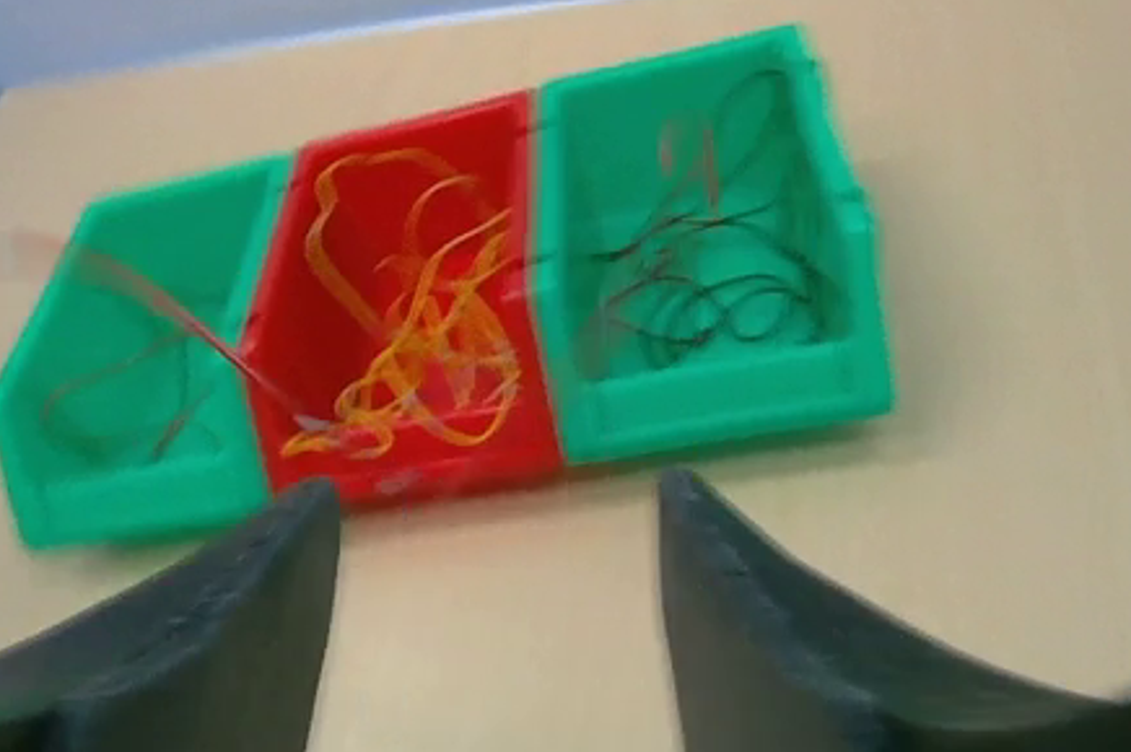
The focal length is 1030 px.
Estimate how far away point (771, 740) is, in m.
0.083
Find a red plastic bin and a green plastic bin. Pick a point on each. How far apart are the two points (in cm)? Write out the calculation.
Red plastic bin: pixel (309, 346), depth: about 44.0 cm
Green plastic bin: pixel (639, 395), depth: about 37.1 cm
Offset in the image plane: about 13.5 cm
Depth offset = 44.0 - 37.1 = 6.9 cm
Distance = sqrt(offset in the image plane^2 + depth offset^2) = sqrt(13.5^2 + 6.9^2) = 15.2 cm
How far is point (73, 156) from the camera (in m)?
0.752
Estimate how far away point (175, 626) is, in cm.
9.0
